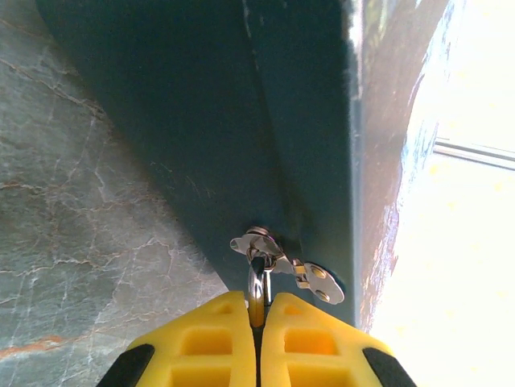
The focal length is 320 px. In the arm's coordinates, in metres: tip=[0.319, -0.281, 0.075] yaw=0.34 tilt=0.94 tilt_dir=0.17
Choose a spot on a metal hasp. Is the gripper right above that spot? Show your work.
Metal hasp: at (283, 262)
Spot straight below the gripper: (130, 232)
Offset right in the image ≈ 0.012 m
Offset up in the image ≈ 0.011 m (measured parallel to the ground, though from here the point appears below the landing spot)
Image right, in the arm's axes = (cos(yaw), sin(yaw)) = (cos(0.34), sin(0.34)) = (0.943, 0.333)
Image up, in the arm's axes = (-sin(yaw), cos(yaw)) = (-0.333, 0.943)
Move = offset right * image right + offset up * image up = 0.012 * (0.943, 0.333) + 0.011 * (-0.333, 0.943) = (0.008, 0.014) m
New position = tip + move = (0.319, -0.281) + (0.008, 0.014) = (0.327, -0.267) m
Distance to move = sqrt(0.008^2 + 0.014^2) = 0.016 m
Lined up (within 0.02 m)? 0.016 < 0.02, so yes
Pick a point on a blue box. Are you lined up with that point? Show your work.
Blue box: at (241, 121)
Spot straight below the gripper: (130, 232)
Offset right in the image ≈ -0.001 m
Offset up in the image ≈ 0.058 m
Image right, in the arm's axes = (cos(yaw), sin(yaw)) = (cos(0.34), sin(0.34)) = (0.943, 0.333)
Image up, in the arm's axes = (-sin(yaw), cos(yaw)) = (-0.333, 0.943)
Move = offset right * image right + offset up * image up = -0.001 * (0.943, 0.333) + 0.058 * (-0.333, 0.943) = (-0.020, 0.054) m
New position = tip + move = (0.319, -0.281) + (-0.020, 0.054) = (0.299, -0.227) m
Distance to move = sqrt((-0.020)^2 + 0.054^2) = 0.058 m
Lined up (within 0.02 m)? 0.058 >= 0.02, so no
